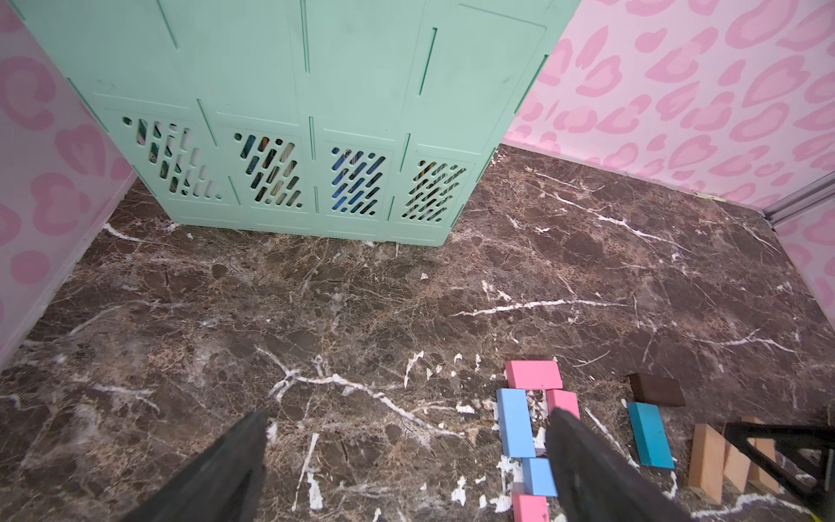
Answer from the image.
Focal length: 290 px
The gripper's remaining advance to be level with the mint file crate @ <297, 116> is 0.194 m.
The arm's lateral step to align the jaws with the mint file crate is 0.088 m to the left.
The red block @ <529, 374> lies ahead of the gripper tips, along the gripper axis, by 0.179 m.
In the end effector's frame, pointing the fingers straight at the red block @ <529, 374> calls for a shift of 0.138 m to the right and 0.170 m down.
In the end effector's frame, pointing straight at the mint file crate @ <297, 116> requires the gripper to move up.
